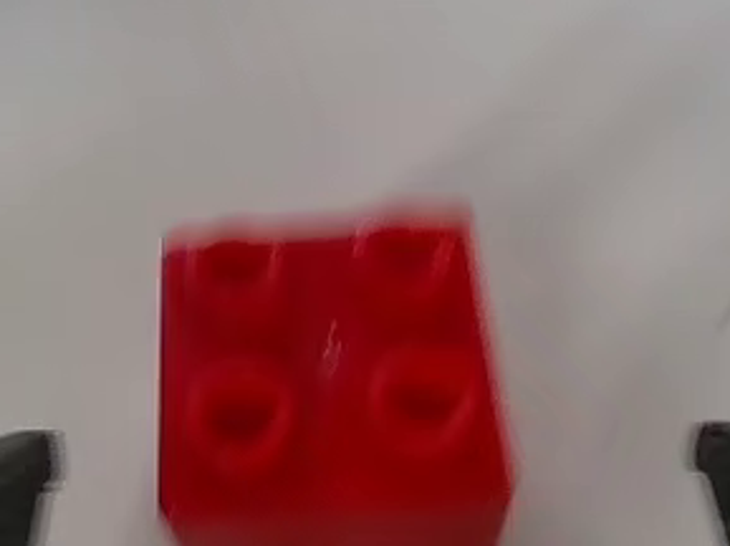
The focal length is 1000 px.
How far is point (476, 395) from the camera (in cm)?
9.9
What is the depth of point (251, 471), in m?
0.095
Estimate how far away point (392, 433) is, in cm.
9.7
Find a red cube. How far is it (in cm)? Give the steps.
Pixel: (337, 420)
Edge pixels: (160, 439), (500, 411)
Apparent size = √((500 - 160)² + (439 - 411)²) = 341 px
Real size ≈ 3.4 cm
Distance from the camera = focal length · real size / apparent size = 1000 · 3.4 / 341 = 10.0 cm
